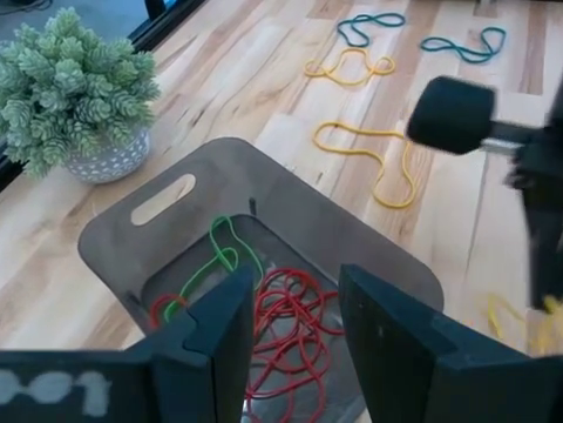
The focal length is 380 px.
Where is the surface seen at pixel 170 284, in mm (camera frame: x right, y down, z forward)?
(-90, 60, 305)

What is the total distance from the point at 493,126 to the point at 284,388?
0.672 ft

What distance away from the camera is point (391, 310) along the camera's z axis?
0.251 feet

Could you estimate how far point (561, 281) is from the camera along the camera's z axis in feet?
0.68

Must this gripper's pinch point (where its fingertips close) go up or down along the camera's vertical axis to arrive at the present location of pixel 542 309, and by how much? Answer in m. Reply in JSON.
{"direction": "down", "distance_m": 0.033}

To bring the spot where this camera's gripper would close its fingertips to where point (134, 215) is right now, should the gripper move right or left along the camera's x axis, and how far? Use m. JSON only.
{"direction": "left", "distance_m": 0.113}

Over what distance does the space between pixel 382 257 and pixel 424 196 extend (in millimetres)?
134

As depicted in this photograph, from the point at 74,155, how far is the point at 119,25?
2.62m

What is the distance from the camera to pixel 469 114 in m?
0.21

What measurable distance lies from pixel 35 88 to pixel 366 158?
0.29 m

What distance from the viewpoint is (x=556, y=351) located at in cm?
25.6

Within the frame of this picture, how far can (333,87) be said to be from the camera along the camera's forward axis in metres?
0.45

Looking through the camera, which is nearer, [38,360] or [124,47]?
[38,360]

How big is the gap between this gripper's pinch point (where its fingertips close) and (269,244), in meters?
0.21

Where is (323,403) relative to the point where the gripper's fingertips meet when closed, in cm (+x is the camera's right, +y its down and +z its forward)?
(2.1, 10.3, 13.4)

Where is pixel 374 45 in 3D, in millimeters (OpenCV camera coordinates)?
(121, -217, 502)

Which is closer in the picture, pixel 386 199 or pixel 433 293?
pixel 433 293

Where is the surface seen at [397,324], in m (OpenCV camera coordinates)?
(0.021, 0.021, 0.071)

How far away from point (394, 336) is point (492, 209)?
303mm

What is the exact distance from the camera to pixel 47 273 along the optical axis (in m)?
0.32

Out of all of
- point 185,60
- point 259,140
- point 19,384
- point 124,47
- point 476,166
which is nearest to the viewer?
point 19,384

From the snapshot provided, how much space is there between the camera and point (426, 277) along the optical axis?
0.21m

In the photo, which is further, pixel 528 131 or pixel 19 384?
pixel 528 131

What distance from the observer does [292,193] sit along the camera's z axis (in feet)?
0.88

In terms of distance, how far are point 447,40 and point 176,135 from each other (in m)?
0.36

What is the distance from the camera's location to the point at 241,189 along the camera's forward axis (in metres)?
0.34

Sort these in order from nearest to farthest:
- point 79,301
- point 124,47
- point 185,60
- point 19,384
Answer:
point 19,384, point 79,301, point 124,47, point 185,60
